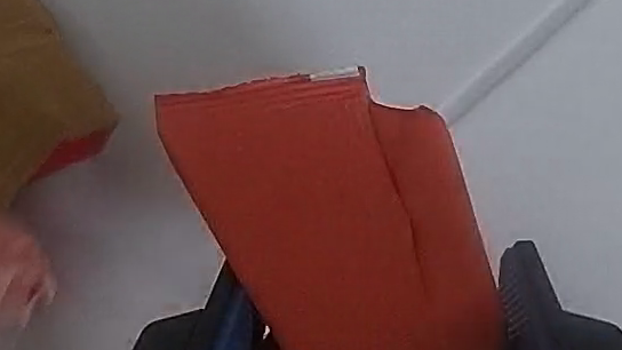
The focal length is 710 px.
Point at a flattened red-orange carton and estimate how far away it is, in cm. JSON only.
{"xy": [349, 238], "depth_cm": 9.9}
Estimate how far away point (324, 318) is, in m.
0.099
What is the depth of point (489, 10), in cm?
18.7
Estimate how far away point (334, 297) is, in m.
0.099
